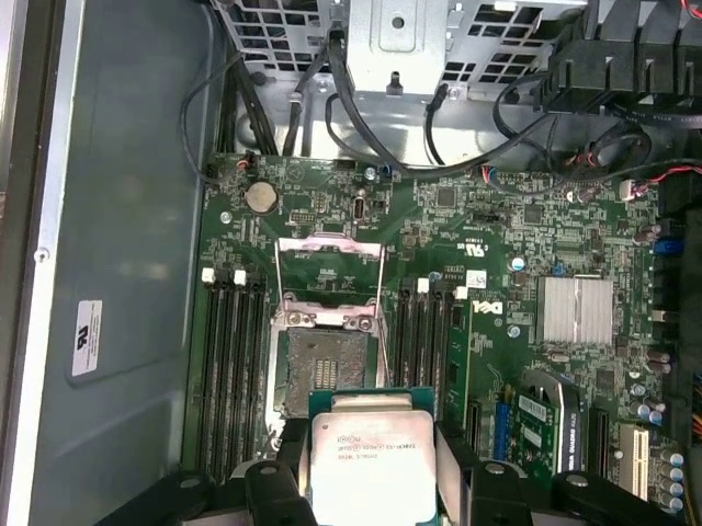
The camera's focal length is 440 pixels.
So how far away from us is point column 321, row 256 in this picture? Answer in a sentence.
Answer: The picture puts point column 321, row 256 at a depth of 28.9 centimeters.
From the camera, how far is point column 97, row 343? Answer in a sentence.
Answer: Along the camera's viewing axis, point column 97, row 343 is 18.5 centimeters out.
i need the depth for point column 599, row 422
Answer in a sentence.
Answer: Point column 599, row 422 is at a depth of 27.0 centimeters.
